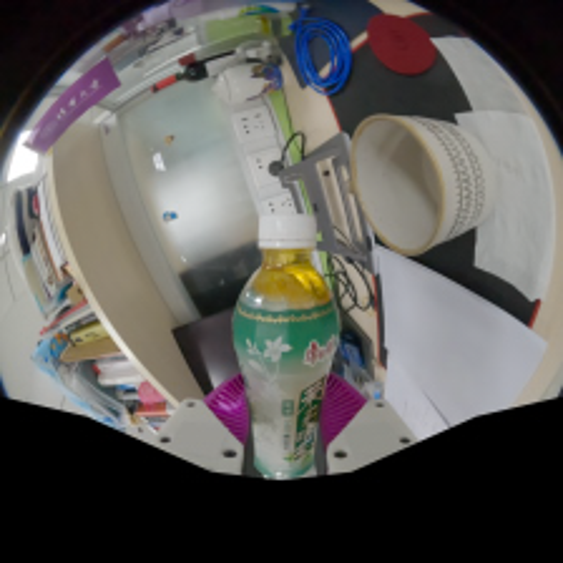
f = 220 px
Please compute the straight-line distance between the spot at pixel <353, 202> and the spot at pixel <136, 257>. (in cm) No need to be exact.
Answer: 50 cm
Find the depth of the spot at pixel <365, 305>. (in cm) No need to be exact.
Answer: 45 cm
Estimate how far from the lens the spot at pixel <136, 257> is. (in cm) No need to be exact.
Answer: 46 cm
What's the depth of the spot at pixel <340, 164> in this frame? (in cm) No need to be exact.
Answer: 30 cm
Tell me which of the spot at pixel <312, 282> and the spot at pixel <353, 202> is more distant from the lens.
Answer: the spot at pixel <353, 202>
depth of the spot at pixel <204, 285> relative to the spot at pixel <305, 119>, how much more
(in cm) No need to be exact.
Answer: 22 cm
